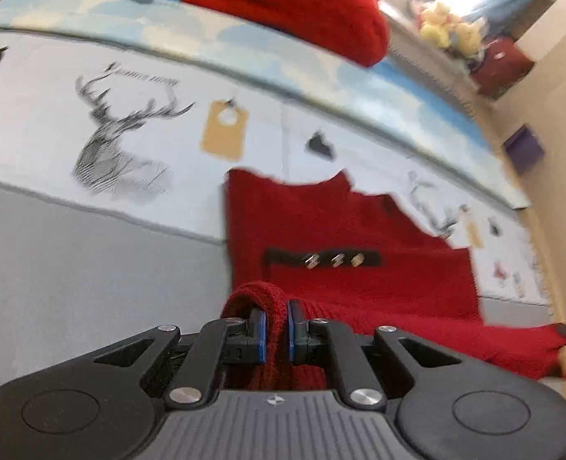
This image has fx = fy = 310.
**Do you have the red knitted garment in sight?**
Yes

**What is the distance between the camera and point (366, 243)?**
0.393 metres

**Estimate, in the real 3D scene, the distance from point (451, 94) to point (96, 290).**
1.582 metres

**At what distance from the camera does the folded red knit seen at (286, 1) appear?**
0.578 metres

